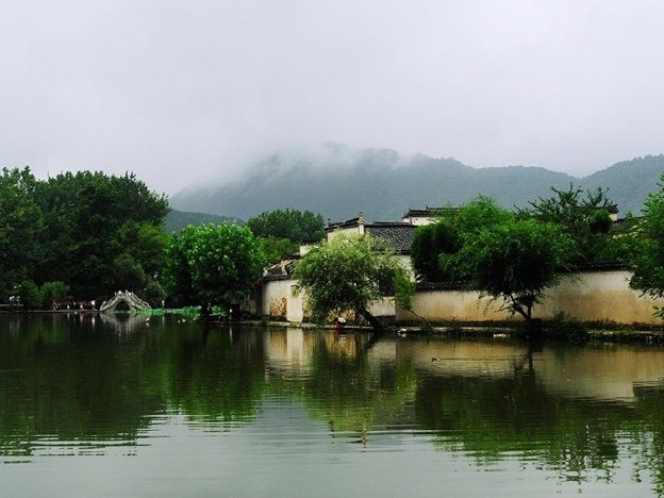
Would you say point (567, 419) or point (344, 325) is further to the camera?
point (344, 325)

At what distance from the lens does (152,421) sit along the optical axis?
517 inches

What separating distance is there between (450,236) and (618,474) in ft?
102

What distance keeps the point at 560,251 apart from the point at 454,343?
199 inches

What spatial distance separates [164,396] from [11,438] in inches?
183

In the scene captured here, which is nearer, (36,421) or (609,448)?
(609,448)

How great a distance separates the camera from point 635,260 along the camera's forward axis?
28.0 metres

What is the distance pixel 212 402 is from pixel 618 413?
6.91m

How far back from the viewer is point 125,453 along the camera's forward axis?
10.6 meters

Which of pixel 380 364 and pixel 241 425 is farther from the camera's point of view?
pixel 380 364

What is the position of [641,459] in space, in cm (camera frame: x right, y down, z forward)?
(356, 242, 986)

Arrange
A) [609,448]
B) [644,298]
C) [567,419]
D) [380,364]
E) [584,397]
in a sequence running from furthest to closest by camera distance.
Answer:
1. [644,298]
2. [380,364]
3. [584,397]
4. [567,419]
5. [609,448]

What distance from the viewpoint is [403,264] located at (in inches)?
1693

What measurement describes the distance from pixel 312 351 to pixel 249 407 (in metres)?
13.5

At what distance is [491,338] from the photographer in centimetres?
3259

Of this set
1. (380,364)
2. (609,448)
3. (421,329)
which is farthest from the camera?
(421,329)

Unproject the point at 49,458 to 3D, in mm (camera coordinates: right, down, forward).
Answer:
(-3432, 2540, 10411)

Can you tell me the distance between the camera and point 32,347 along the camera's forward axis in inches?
1202

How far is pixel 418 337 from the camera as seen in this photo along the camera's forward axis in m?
34.9

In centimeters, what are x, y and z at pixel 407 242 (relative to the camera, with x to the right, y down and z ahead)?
(406, -37, 4634)

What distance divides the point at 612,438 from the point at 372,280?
27728 mm

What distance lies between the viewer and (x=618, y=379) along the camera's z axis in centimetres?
1770

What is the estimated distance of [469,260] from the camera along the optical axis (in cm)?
3293
